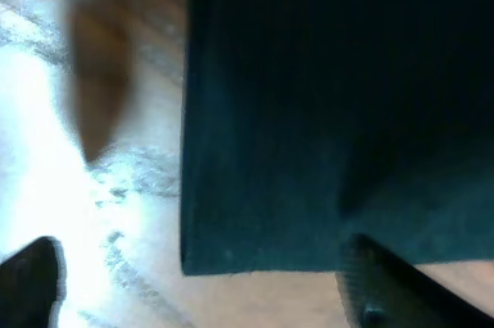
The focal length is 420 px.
**aim check on the black garment at (398,121), tolerance 2 cm**
no

**How much does the wrist need to advance for the fingertips to be even with the black garment at (398,121)?**
around 2.6 cm

